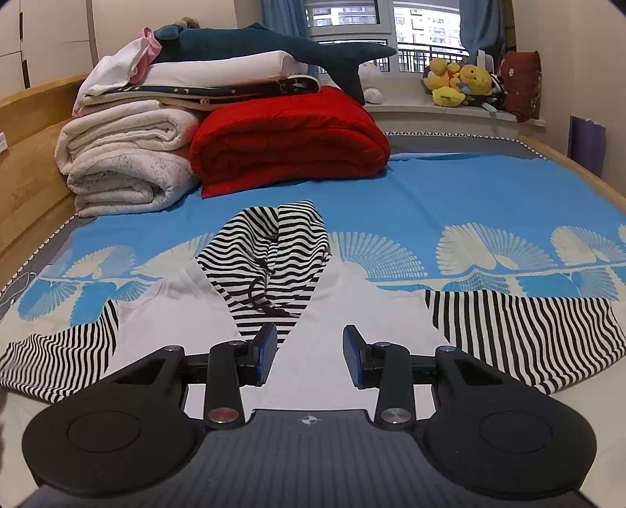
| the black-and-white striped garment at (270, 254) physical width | 220 millimetres |
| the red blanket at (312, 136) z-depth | 736 millimetres |
